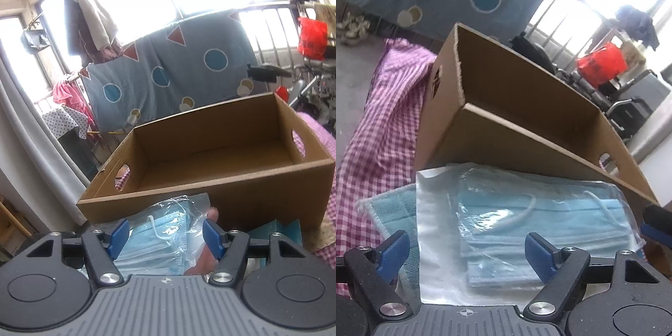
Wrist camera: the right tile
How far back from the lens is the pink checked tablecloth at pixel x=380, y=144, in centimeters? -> About 22.7 cm
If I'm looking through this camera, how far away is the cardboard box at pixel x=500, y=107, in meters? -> About 0.467 m
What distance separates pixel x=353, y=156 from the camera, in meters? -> About 0.200 m
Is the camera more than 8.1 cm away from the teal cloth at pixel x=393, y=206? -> Yep
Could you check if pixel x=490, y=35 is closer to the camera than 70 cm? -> Nope
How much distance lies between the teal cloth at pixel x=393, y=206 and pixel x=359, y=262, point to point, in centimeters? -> About 10.1 cm
